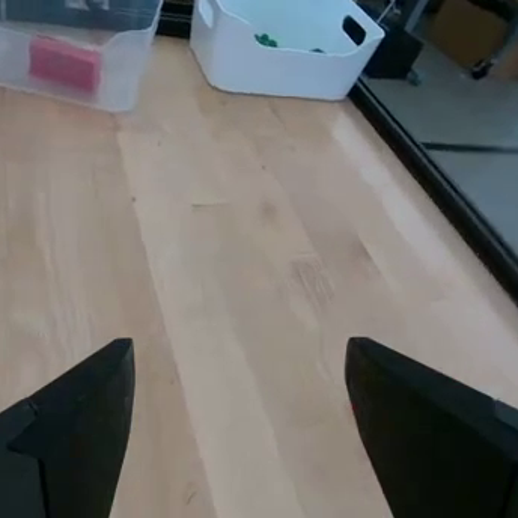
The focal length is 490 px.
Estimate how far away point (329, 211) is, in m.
0.416
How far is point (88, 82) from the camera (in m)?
0.424
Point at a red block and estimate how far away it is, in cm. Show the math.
Location: (67, 65)
Edges: (30, 53), (100, 73)
Size in the image = √((100 - 30)² + (73 - 53)²) = 73 px
Real size ≈ 5.9 cm
Distance from the camera = focal length · real size / size in the image = 490 · 5.9 / 73 = 39.6 cm
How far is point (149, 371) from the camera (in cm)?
27.7
